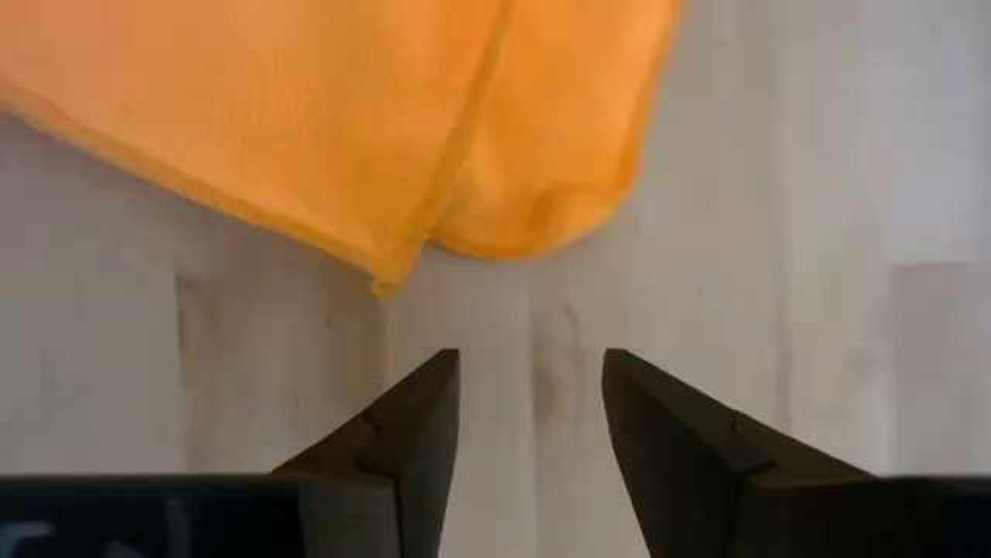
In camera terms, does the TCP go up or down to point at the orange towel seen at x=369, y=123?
Up.

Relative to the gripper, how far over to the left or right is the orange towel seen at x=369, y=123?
4.1 centimeters to the left.

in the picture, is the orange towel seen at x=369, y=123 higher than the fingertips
Yes.

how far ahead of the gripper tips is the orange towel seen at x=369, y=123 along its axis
Approx. 3.5 centimeters.

